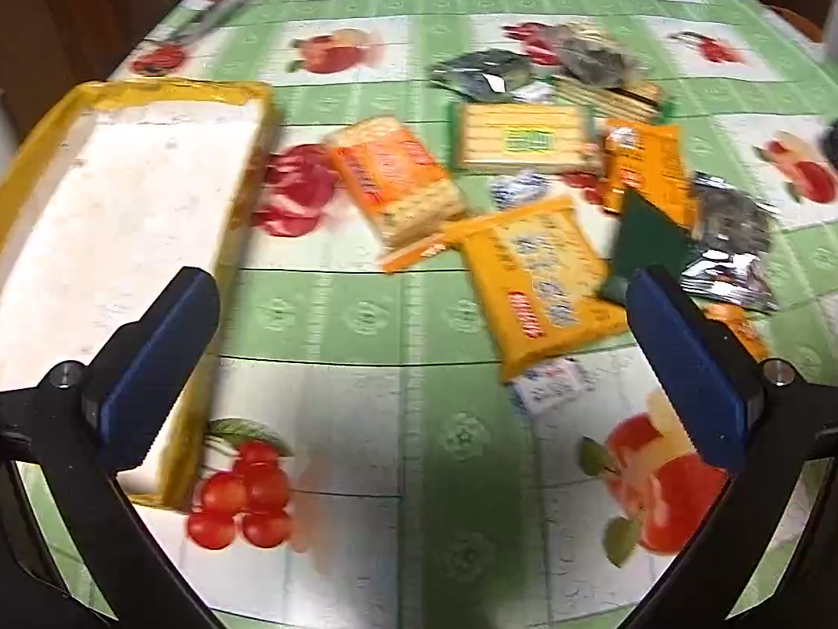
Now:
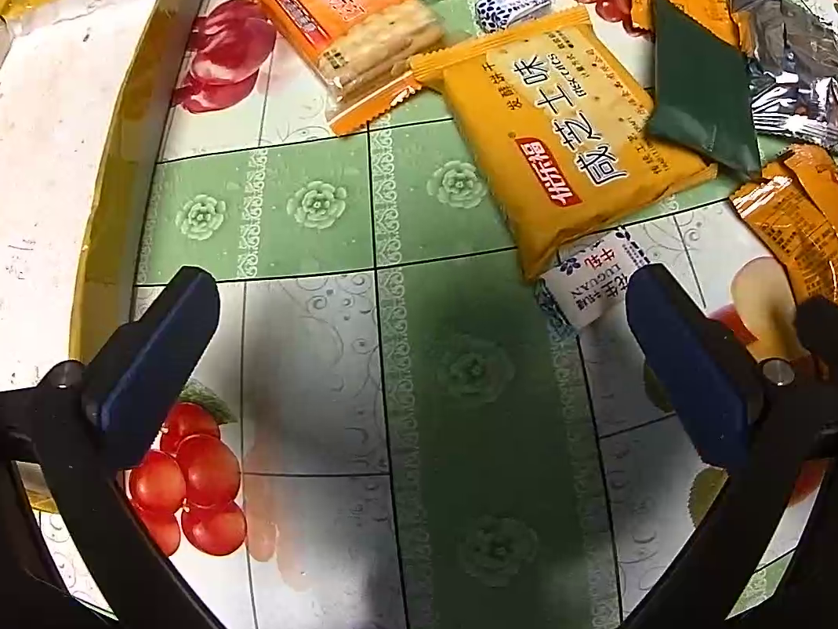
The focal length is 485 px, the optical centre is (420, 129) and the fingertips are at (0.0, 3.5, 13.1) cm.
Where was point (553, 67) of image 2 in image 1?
[539, 242]
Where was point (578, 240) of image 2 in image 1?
[540, 360]
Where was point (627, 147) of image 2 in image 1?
[581, 303]
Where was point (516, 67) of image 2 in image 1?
[513, 240]
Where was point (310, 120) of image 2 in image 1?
[364, 258]
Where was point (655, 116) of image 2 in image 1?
[606, 282]
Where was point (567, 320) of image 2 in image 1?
[528, 410]
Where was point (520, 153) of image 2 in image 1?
[508, 300]
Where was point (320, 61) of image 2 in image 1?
[374, 216]
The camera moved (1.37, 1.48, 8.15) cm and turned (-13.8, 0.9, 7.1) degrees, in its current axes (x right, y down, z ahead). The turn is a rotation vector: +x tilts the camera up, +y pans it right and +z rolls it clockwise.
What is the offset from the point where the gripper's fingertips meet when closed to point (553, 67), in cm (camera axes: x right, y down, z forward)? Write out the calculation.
In image 1: (539, 242)
Lens distortion: too large to triangulate
Depth by eye ≈ 17.6 cm
Right of the camera ≈ 5.0 cm
Down from the camera ≈ -2.3 cm
From the fingertips = (right, down, depth) - fingertips = (5.0, -2.3, 17.6) - (0.0, 3.5, 13.1) = (5.0, -5.8, 4.5) cm
Between the fingers? no
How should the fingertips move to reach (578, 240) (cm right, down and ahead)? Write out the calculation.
In image 1: (540, 360)
Lens distortion: too large to triangulate
Depth by eye ≈ 13.9 cm
Right of the camera ≈ 4.8 cm
Down from the camera ≈ 3.4 cm
From the fingertips = (right, down, depth) - fingertips = (4.8, 3.4, 13.9) - (0.0, 3.5, 13.1) = (4.8, -0.1, 0.8) cm
Between the fingers? maybe
